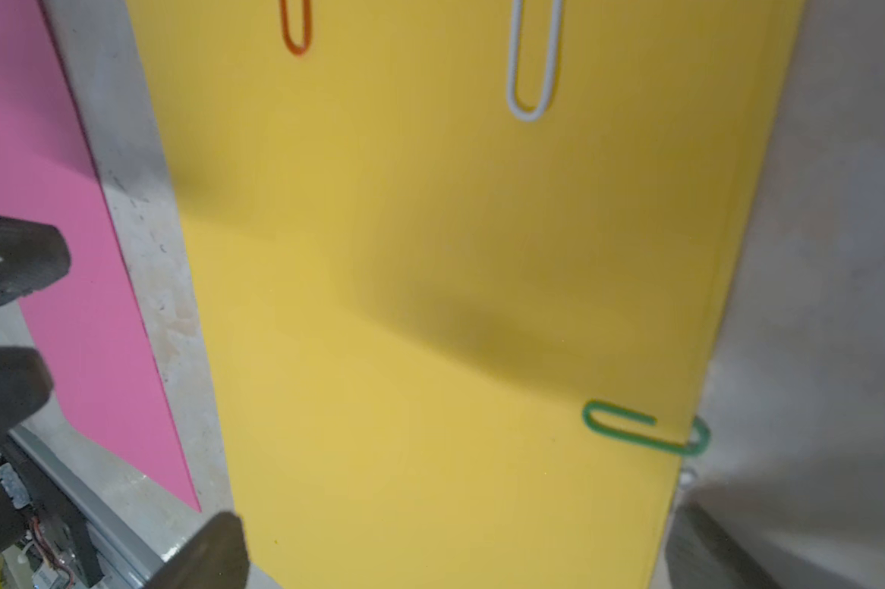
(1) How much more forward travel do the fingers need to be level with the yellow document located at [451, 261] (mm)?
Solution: That'd be 26 mm.
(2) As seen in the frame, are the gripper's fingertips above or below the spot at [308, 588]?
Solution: In the frame, the gripper's fingertips are above the spot at [308, 588].
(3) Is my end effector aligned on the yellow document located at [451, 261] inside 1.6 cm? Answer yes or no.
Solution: No
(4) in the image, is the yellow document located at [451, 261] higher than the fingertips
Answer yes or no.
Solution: Yes.
